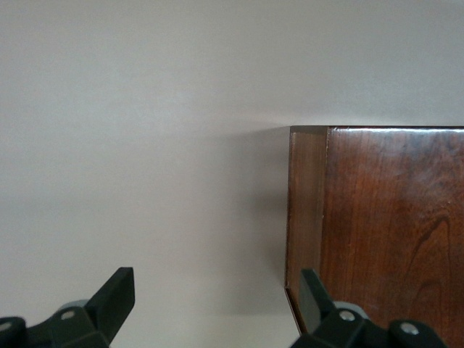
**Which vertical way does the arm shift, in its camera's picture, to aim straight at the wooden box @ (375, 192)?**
Up

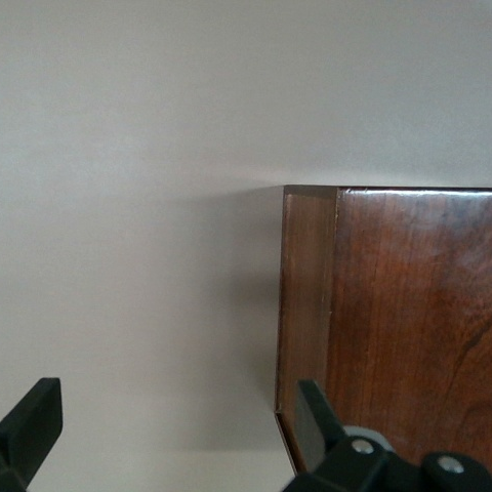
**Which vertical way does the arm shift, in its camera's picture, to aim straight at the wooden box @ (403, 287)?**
Up

